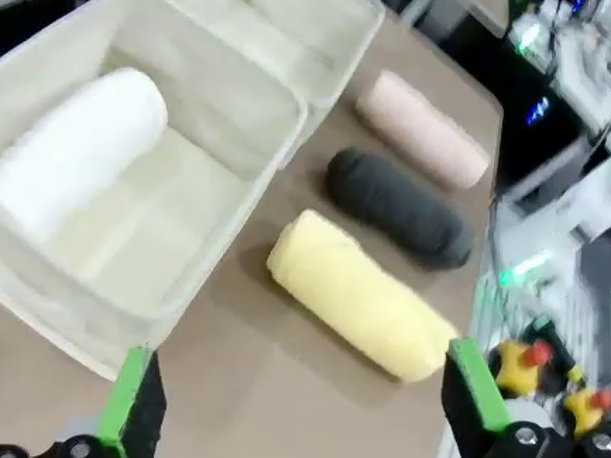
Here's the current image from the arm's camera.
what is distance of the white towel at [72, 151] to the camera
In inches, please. 15.8 in
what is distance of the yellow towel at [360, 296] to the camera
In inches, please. 19.3 in
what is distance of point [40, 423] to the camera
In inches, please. 13.5 in
